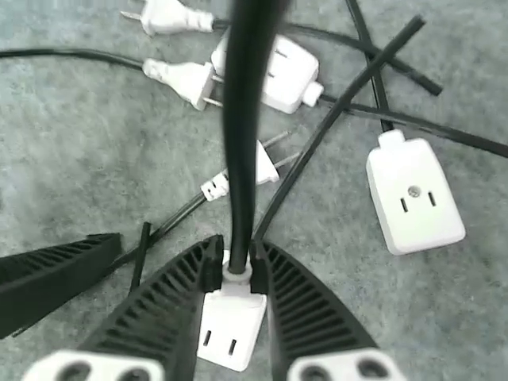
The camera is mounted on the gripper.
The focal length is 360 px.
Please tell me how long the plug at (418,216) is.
57 millimeters

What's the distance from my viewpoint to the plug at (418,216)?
155 millimeters

